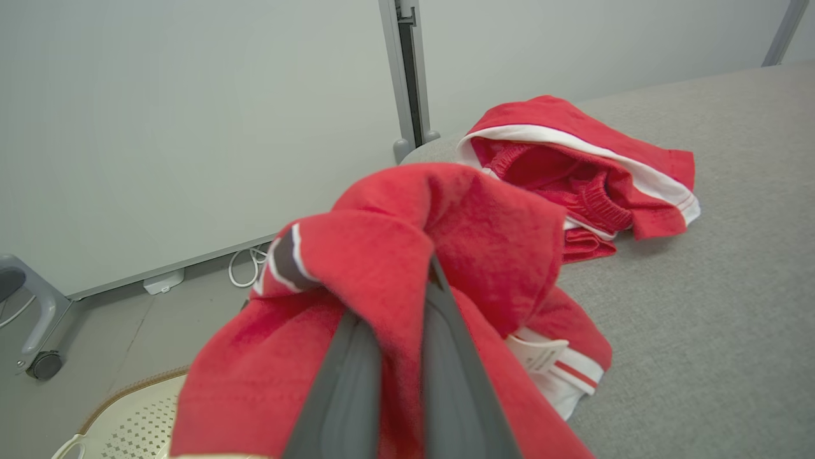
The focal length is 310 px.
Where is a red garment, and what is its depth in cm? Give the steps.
Position in the image: (621, 180)
Edge pixels: (463, 139), (684, 230)
Size in the image = sqrt((684 - 463)^2 + (230 - 139)^2) = 239 px
Actual size ≈ 19.0 cm
Depth = focal length * actual size / size in the image = 310 * 19.0 / 239 = 24.6 cm
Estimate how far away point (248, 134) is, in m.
0.66
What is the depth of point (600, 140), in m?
0.25
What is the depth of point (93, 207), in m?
0.65
